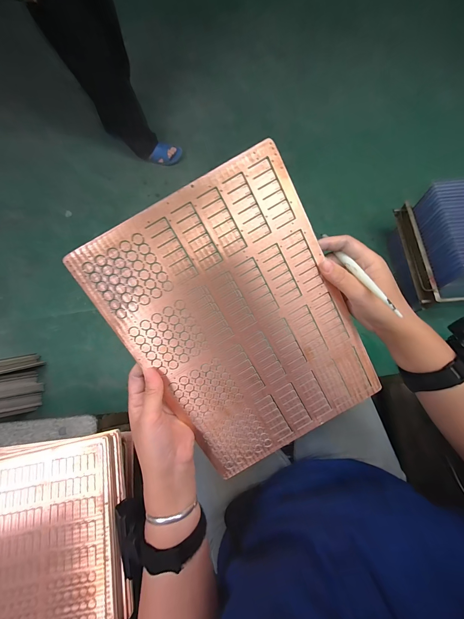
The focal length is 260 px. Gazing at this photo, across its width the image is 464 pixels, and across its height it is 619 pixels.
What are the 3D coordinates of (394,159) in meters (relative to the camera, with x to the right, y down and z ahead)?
(0.904, -0.834, 1.469)

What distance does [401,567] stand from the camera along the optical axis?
0.20 metres

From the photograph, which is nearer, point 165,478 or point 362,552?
point 362,552

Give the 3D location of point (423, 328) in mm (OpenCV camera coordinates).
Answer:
(211, 21, 292)

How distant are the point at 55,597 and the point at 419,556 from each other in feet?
1.50

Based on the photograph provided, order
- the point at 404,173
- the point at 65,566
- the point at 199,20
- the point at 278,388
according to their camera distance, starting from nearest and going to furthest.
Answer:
1. the point at 278,388
2. the point at 65,566
3. the point at 404,173
4. the point at 199,20

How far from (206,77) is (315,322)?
1.92m

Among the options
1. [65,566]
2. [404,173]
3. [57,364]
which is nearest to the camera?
[65,566]

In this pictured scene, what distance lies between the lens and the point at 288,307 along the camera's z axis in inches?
12.18

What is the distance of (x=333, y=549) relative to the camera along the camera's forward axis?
234mm

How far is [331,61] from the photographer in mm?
1594

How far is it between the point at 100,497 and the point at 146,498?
0.570 feet

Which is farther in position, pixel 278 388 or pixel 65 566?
pixel 65 566

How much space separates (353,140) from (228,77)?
32.70 inches

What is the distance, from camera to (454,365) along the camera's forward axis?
0.956 feet

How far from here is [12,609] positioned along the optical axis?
356mm

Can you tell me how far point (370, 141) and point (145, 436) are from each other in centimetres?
184.8

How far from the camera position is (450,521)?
9.03 inches

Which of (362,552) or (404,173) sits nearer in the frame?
(362,552)

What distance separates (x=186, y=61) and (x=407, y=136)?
4.805 feet

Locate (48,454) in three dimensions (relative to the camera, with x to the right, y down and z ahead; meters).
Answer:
(-0.290, 0.229, 0.418)

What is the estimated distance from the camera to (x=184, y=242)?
276mm

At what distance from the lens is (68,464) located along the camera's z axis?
41.1cm
